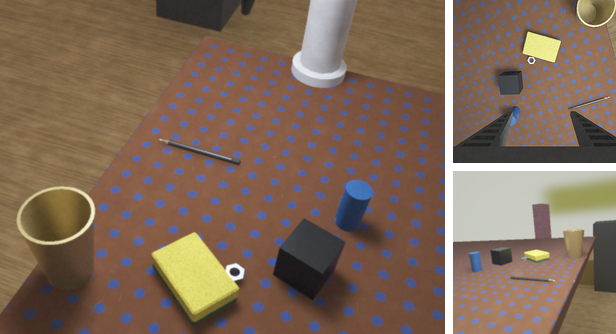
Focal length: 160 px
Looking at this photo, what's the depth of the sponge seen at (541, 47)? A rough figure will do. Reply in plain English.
The sponge seen at (541, 47) appears at a camera distance of 16in.
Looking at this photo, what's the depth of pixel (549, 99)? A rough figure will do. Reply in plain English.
Pixel (549, 99) appears at a camera distance of 18in.
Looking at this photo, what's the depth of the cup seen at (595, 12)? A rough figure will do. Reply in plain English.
The cup seen at (595, 12) appears at a camera distance of 15in.
